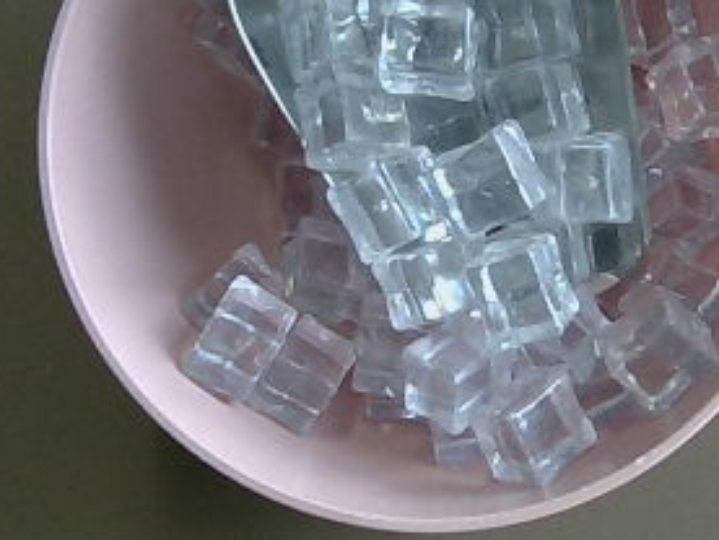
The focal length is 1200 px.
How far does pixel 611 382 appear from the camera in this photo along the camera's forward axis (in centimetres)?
31.2

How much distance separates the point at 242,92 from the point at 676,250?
14.2cm

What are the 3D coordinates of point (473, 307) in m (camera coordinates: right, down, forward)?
(0.029, 0.010, 0.307)

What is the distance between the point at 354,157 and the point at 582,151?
5.9 cm

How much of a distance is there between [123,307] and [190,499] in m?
0.102

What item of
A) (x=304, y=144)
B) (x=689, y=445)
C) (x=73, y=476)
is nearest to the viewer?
(x=304, y=144)

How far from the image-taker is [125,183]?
341 mm

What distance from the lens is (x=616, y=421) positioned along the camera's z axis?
315 mm

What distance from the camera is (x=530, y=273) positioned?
0.300 meters

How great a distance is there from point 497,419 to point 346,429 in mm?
56

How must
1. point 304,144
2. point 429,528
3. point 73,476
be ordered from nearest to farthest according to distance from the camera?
point 429,528
point 304,144
point 73,476

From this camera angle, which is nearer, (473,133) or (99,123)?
(473,133)

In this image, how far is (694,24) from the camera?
0.339m

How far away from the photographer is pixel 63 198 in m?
0.316

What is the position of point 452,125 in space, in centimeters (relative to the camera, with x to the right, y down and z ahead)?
(2.4, -3.7, 31.0)

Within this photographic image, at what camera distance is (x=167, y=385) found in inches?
12.52

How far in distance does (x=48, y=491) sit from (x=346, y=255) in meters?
0.143

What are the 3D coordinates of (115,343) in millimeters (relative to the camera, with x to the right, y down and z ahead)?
(-61, 19, 311)

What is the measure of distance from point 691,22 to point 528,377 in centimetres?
11.6

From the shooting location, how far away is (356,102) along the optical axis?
0.312m

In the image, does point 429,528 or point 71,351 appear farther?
point 71,351

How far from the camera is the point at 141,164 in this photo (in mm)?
349

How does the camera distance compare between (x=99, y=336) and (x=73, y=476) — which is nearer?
(x=99, y=336)
